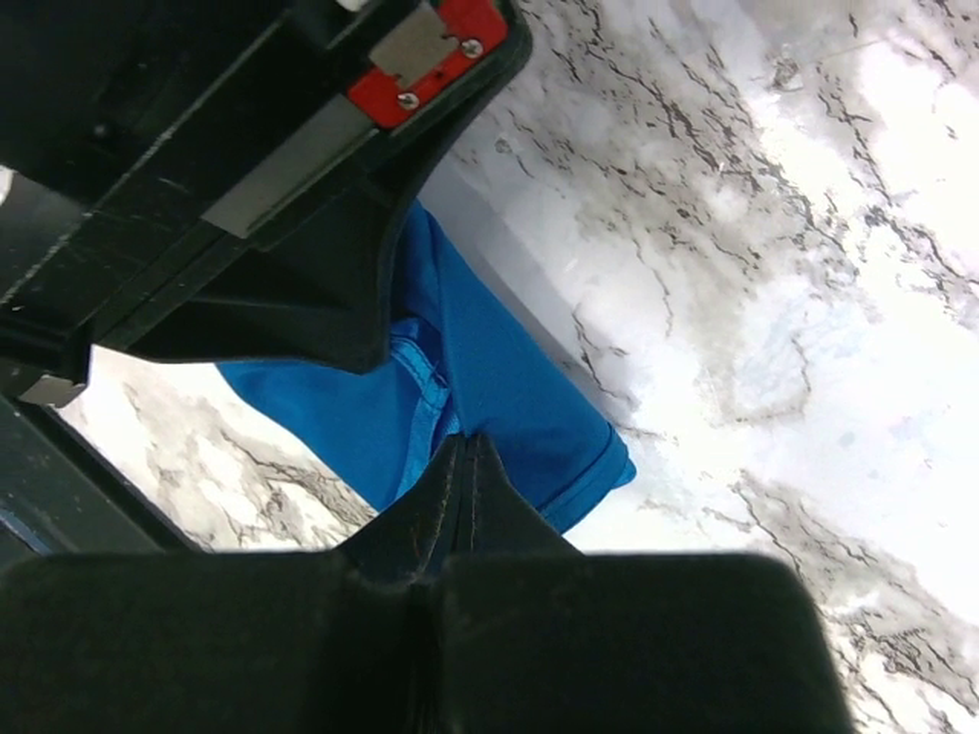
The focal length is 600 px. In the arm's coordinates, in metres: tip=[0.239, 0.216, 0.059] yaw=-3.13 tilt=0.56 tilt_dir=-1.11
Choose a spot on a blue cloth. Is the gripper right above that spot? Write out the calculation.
Blue cloth: at (467, 373)
Going straight down, the gripper lands at: (512, 381)
Error right in the picture ~ -0.001 m
Error up in the picture ~ 0.019 m
Picture right, in the arm's axes = (cos(yaw), sin(yaw)) = (cos(-3.13), sin(-3.13)) = (-1.000, -0.012)
Picture up, in the arm's axes = (-sin(yaw), cos(yaw)) = (0.012, -1.000)
Move = error right * picture right + error up * picture up = -0.001 * (-1.000, -0.012) + 0.019 * (0.012, -1.000) = (0.001, -0.019) m
Goal = tip + move = (0.239, 0.216) + (0.001, -0.019) = (0.240, 0.197) m
Length of the move = sqrt(0.001**2 + (-0.019)**2) = 0.019 m
Lined up (within 0.02 m)? 0.019 < 0.02, so yes
